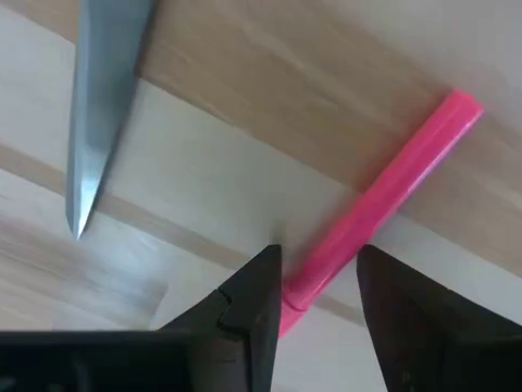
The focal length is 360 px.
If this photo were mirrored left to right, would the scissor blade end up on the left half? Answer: no
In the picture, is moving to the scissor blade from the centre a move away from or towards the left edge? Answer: towards
